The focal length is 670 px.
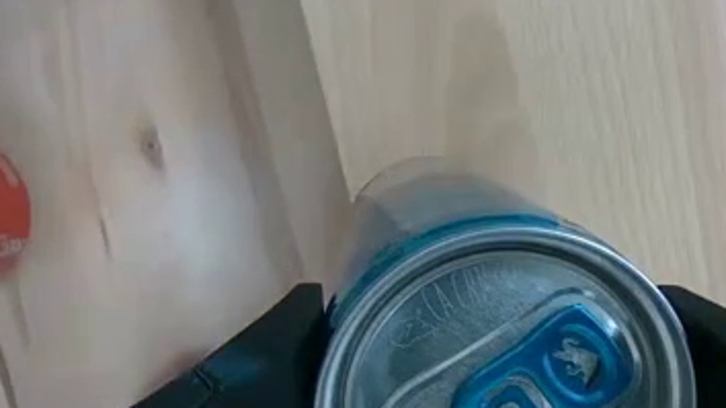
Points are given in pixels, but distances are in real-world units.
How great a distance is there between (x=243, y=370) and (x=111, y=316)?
9.46 inches

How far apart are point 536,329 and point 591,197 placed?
17.3 centimetres

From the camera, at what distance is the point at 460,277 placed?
0.089 meters

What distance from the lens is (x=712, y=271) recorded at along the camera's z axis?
0.248m

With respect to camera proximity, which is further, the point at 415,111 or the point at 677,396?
the point at 415,111

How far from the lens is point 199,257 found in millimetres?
295

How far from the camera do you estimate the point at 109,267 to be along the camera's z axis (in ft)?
0.970

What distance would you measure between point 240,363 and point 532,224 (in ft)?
0.133

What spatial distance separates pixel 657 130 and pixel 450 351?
19.3cm

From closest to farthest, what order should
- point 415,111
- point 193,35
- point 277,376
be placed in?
point 277,376, point 415,111, point 193,35

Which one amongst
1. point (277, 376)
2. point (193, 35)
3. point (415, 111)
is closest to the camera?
point (277, 376)

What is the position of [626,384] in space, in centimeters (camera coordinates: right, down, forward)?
(3.6, 2.5, 8.8)

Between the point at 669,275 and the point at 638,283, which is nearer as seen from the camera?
the point at 638,283

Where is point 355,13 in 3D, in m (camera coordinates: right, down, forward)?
(-0.002, -0.069, 0.246)

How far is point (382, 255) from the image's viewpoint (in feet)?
0.299

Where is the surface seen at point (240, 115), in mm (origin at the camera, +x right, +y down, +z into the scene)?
(-51, -37, 293)

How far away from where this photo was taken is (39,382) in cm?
29.8

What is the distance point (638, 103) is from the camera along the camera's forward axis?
0.246 meters

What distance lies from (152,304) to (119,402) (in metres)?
0.044

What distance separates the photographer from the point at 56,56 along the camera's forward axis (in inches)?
11.50

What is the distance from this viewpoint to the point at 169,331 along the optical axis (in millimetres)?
296

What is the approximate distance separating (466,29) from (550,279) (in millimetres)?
175

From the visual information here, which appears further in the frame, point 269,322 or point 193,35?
point 193,35
